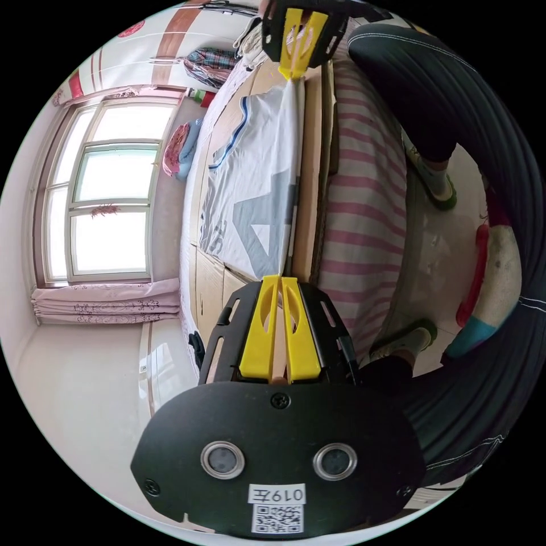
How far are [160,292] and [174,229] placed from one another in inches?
37.00

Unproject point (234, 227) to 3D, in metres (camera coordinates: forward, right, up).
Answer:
(0.344, -0.094, 0.112)

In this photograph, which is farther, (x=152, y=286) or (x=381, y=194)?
(x=152, y=286)

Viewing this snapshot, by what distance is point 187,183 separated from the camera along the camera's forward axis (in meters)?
1.682

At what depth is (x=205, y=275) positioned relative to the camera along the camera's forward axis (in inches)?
25.30

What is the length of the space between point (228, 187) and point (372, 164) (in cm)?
33.2

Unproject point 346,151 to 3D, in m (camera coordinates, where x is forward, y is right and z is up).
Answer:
(0.147, 0.085, 0.153)

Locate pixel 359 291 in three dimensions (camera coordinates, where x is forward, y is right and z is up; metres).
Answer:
(0.176, 0.100, -0.017)

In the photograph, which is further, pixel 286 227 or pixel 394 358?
pixel 394 358

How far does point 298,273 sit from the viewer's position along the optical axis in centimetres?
19.3

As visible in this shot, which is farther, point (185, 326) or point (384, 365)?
point (185, 326)

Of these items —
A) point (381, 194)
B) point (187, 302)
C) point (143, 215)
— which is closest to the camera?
point (381, 194)

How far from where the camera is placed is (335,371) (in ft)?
0.200

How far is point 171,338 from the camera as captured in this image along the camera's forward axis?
1.751 meters

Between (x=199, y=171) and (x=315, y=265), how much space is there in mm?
1095

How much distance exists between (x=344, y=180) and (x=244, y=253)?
0.722 ft

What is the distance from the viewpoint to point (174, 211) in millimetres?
1950

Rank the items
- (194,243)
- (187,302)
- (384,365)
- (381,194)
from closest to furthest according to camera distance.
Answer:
(381,194) → (384,365) → (194,243) → (187,302)

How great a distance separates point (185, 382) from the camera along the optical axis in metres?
1.258

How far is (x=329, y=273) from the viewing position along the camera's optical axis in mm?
174

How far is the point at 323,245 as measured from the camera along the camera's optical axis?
0.172m

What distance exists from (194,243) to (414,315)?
118.4cm

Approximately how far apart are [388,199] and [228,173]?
0.367m
